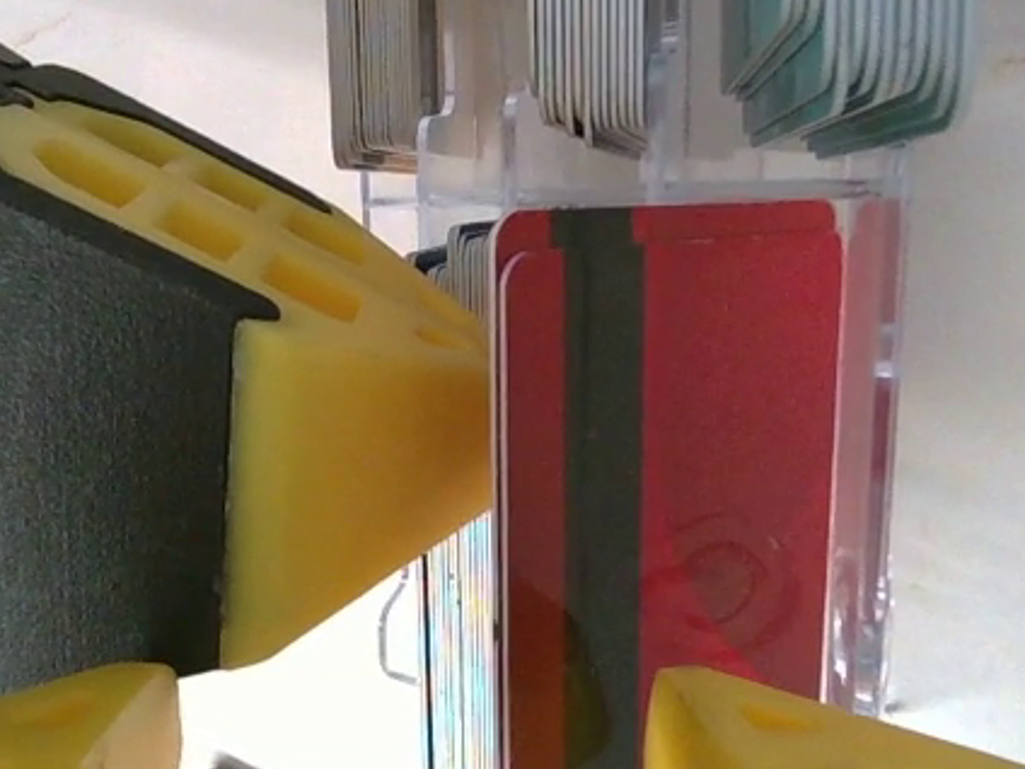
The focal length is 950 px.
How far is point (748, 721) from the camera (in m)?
0.079
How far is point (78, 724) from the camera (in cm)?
7.7
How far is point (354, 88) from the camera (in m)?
0.149
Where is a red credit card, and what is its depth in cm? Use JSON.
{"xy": [668, 337], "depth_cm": 8.9}
